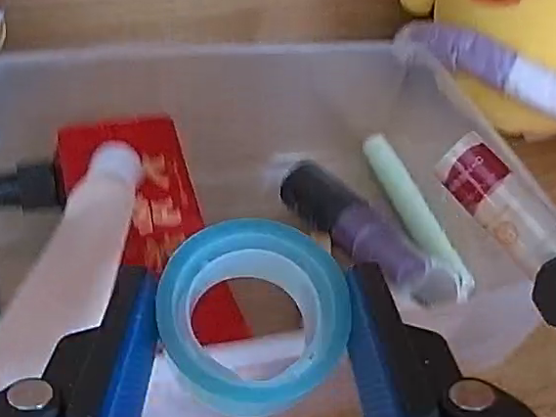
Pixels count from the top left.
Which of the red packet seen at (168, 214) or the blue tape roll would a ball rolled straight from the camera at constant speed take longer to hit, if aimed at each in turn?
the red packet
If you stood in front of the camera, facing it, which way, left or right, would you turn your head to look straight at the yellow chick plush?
left
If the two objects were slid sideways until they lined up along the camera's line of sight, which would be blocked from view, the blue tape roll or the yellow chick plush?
the yellow chick plush
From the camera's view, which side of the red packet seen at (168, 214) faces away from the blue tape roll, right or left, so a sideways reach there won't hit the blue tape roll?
left
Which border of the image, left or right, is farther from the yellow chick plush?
left
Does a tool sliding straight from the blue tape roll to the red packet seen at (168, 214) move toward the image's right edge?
no
